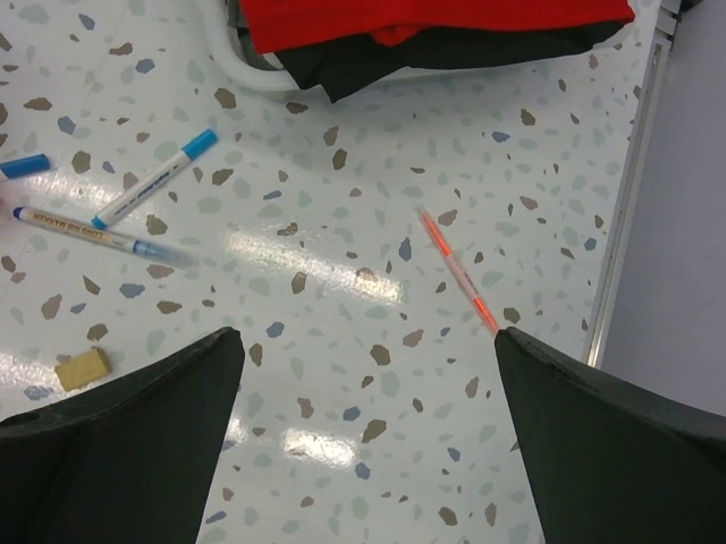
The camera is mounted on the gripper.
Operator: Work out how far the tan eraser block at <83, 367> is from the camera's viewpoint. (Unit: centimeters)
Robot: 34.2
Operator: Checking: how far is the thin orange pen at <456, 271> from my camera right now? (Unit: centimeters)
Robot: 42.2
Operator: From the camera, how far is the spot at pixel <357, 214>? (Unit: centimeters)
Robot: 41.1
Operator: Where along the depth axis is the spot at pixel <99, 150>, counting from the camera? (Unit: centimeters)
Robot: 36.7
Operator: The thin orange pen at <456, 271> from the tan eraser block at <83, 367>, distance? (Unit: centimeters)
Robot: 32.3
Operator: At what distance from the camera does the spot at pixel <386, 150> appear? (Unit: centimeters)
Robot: 42.1
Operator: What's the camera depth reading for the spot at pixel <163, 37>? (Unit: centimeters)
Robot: 38.5
